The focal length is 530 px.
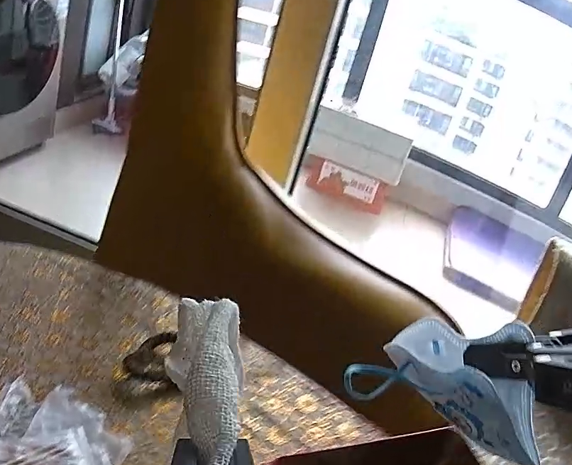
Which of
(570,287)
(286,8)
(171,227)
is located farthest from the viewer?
(286,8)

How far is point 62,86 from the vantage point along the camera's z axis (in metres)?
2.031

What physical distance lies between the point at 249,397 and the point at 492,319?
156.9 cm

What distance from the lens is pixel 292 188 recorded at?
104.9 cm

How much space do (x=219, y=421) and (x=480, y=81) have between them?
236.5 cm

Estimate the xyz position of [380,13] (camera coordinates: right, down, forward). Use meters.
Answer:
(0.439, -0.979, 2.204)

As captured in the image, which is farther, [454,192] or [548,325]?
[454,192]

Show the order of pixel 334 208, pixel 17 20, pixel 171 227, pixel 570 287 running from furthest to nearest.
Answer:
1. pixel 334 208
2. pixel 17 20
3. pixel 171 227
4. pixel 570 287

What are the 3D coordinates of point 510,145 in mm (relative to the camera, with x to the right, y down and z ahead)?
(1026, -422, 2259)

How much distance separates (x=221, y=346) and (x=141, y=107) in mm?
667

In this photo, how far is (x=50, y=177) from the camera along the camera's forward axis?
1.760m

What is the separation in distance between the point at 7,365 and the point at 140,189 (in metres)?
0.435

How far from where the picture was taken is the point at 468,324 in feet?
5.655

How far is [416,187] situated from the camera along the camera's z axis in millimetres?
2360

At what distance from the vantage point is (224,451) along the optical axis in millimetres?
124

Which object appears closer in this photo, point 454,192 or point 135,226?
point 135,226

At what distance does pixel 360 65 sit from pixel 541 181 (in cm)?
97.7

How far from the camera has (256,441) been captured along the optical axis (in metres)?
0.395

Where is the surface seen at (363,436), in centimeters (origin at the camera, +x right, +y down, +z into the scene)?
(7.0, 17.3, 43.4)

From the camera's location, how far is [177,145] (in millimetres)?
747

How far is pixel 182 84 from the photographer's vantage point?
0.714m

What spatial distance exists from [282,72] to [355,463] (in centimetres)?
70.9

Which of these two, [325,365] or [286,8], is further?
[286,8]
